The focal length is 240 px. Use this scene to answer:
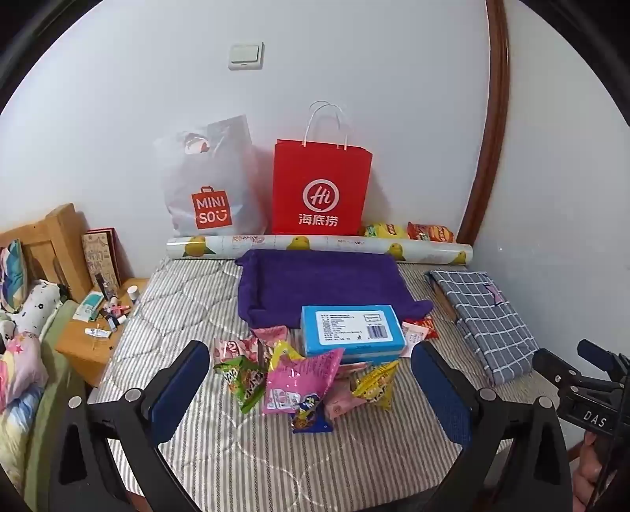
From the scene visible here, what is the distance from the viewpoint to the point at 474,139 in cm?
58.5

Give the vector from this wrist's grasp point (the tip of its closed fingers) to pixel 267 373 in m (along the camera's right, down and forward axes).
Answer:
(-0.056, 0.097, 0.167)

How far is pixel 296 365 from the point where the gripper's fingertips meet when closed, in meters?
0.163

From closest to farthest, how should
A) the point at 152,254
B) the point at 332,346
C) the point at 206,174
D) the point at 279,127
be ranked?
the point at 332,346, the point at 206,174, the point at 279,127, the point at 152,254

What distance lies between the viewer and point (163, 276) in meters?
0.492

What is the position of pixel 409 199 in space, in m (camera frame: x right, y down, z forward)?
(0.317, -0.240, 0.707)

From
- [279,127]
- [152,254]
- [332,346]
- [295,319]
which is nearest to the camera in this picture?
[332,346]

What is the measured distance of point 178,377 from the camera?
0.236 ft

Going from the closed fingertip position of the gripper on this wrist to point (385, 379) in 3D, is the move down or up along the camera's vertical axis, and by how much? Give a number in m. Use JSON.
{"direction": "down", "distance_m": 0.099}

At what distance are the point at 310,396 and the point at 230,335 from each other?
0.197 meters

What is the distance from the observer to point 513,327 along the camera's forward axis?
0.425 meters

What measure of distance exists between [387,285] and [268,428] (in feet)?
1.281

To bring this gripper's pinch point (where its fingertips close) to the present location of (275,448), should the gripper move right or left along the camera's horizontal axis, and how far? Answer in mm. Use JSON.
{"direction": "left", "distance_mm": 44}

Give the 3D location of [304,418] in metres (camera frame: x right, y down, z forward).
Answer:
(-0.007, 0.188, 0.274)

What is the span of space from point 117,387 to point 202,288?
0.278 metres

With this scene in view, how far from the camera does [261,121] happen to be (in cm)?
52.8

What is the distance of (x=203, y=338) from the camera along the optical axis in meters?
0.376

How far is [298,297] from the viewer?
0.483m

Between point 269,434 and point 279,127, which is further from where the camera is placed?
point 279,127

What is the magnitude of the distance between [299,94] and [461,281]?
2.097 feet

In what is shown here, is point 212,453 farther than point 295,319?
No

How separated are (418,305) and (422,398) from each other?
0.606 feet

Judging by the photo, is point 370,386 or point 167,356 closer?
point 370,386

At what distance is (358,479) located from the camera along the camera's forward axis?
21.7 centimetres

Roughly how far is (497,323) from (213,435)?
0.601 metres

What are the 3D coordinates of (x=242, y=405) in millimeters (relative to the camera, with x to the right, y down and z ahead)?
(-91, 176, 281)

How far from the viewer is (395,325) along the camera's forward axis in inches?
14.55
